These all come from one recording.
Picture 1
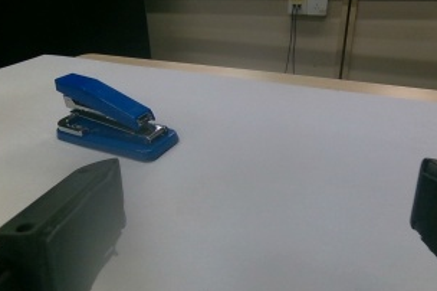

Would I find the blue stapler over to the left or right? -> left
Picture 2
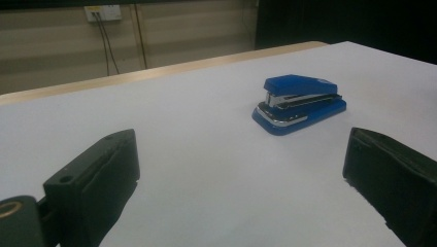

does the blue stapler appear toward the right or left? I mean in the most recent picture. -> right
